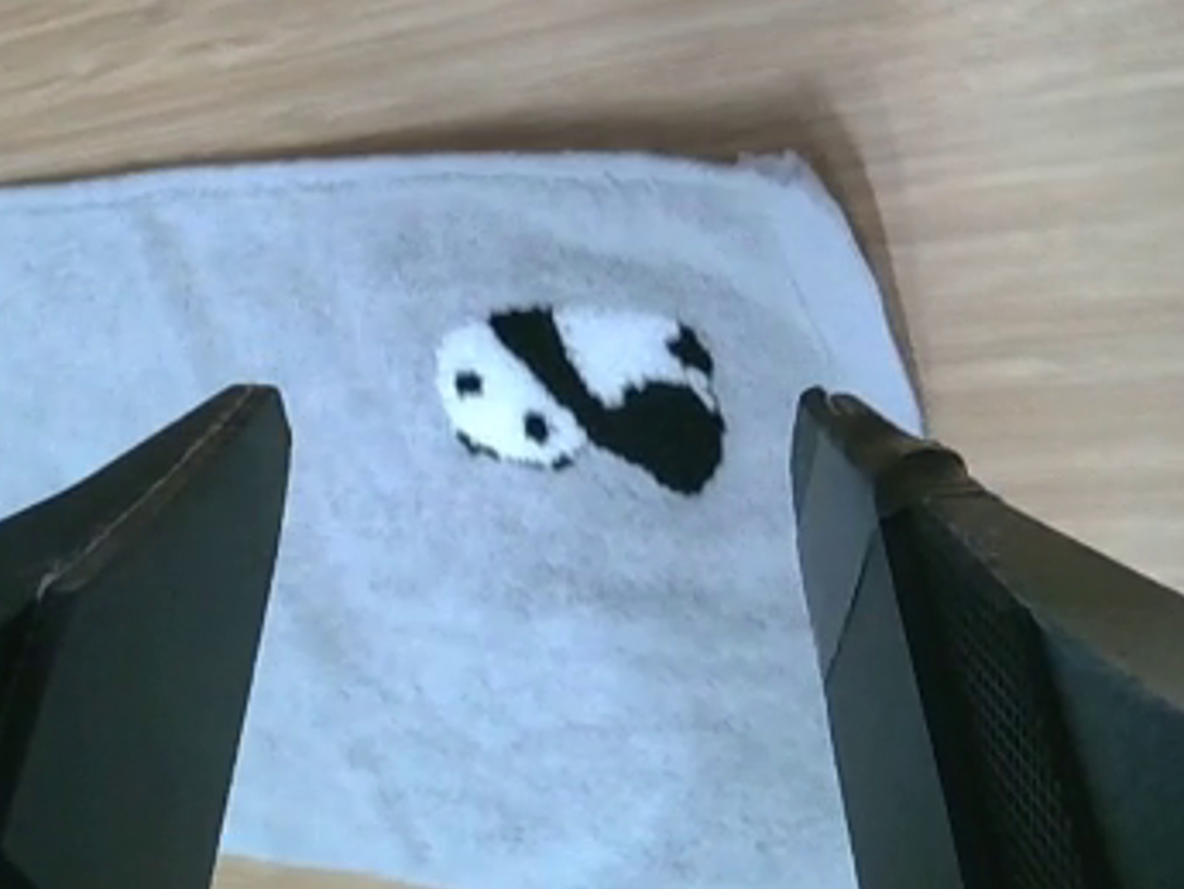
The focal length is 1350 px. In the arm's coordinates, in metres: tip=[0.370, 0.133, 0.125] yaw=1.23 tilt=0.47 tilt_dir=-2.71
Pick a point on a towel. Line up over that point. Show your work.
Towel: at (540, 677)
Going straight down, the gripper lands at: (754, 49)
Error right in the picture ~ -0.042 m
Error up in the picture ~ -0.184 m
Picture right, in the arm's axes = (cos(yaw), sin(yaw)) = (cos(1.23), sin(1.23)) = (0.334, 0.942)
Picture up, in the arm's axes = (-sin(yaw), cos(yaw)) = (-0.942, 0.334)
Move = error right * picture right + error up * picture up = -0.042 * (0.334, 0.942) + (-0.184) * (-0.942, 0.334) = (0.159, -0.101) m
New position = tip + move = (0.370, 0.133) + (0.159, -0.101) = (0.529, 0.032) m
Distance to move = sqrt(0.159**2 + (-0.101)**2) = 0.188 m
Already lined up (within 0.02 m)? 0.188 >= 0.02, so no
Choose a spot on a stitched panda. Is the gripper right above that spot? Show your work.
Stitched panda: at (540, 386)
Going straight down, the gripper lands at: (754, 49)
Error right in the picture ~ -0.041 m
Error up in the picture ~ -0.086 m
Picture right, in the arm's axes = (cos(yaw), sin(yaw)) = (cos(1.23), sin(1.23)) = (0.334, 0.942)
Picture up, in the arm's axes = (-sin(yaw), cos(yaw)) = (-0.942, 0.334)
Move = error right * picture right + error up * picture up = -0.041 * (0.334, 0.942) + (-0.086) * (-0.942, 0.334) = (0.067, -0.067) m
New position = tip + move = (0.370, 0.133) + (0.067, -0.067) = (0.437, 0.066) m
Distance to move = sqrt(0.067**2 + (-0.067)**2) = 0.095 m
Lined up (within 0.02 m)? 0.095 >= 0.02, so no
